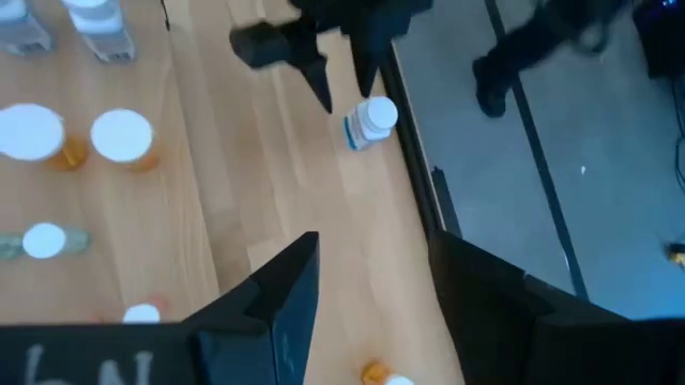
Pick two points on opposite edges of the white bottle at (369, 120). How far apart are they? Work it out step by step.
Real size ~ 4.9 cm
Endpoints: (361, 103), (379, 140)
Size in the image = sqrt((379 - 361)**2 + (140 - 103)**2) = 41 px
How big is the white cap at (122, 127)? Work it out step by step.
Real size ~ 4.5 cm
Endpoints: (122, 109), (122, 162)
Size in the image = 162 - 109 = 53 px
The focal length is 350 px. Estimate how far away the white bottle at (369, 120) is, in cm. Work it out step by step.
Distance = focal length * real size / size in the image = 350 * 4.9 / 41 = 41.8 cm
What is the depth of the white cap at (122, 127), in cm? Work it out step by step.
Distance = focal length * real size / size in the image = 350 * 4.5 / 53 = 29.7 cm
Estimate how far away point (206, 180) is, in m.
0.409
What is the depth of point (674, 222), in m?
1.951
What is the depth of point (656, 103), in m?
2.050
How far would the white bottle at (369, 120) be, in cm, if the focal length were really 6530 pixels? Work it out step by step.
Distance = focal length * real size / size in the image = 6530 * 4.9 / 41 = 780.4 cm
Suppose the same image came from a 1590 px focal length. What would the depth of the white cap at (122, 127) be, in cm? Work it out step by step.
Distance = focal length * real size / size in the image = 1590 * 4.5 / 53 = 135.0 cm
